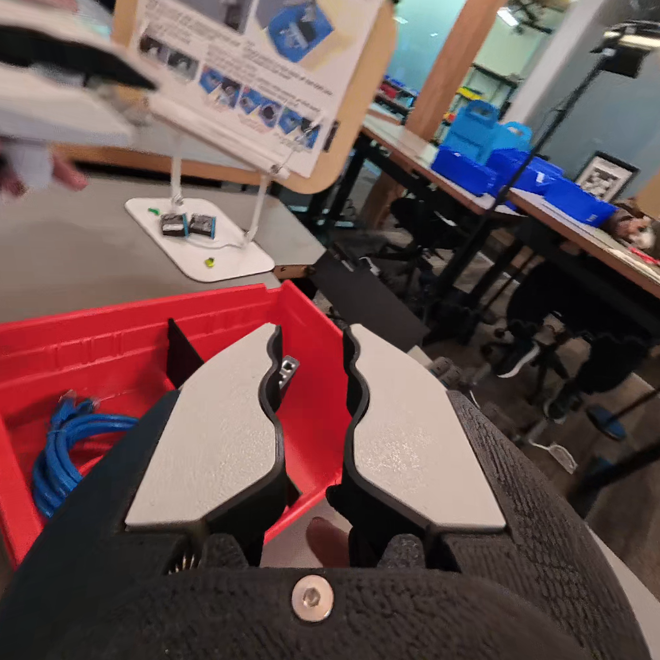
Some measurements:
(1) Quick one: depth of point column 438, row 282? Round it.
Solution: The distance between the lens and point column 438, row 282 is 186 centimetres.
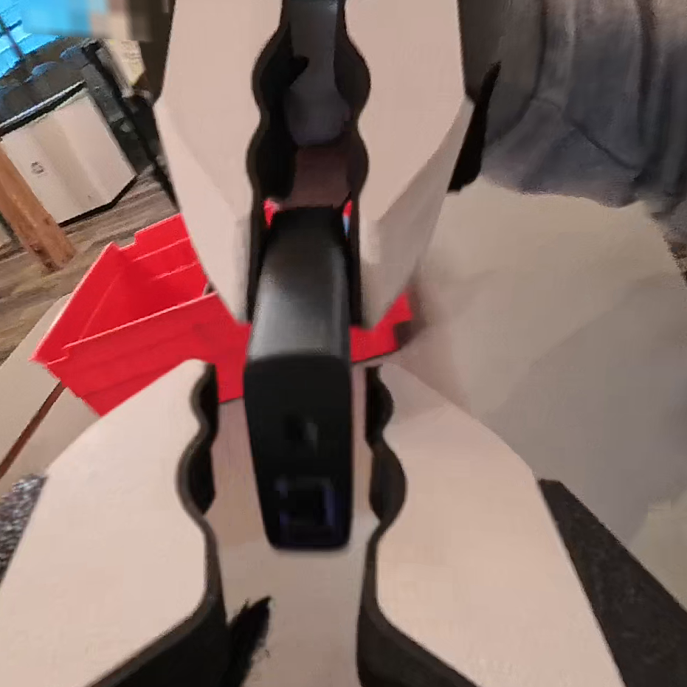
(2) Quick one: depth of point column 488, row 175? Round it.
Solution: The distance between the lens and point column 488, row 175 is 31 centimetres.
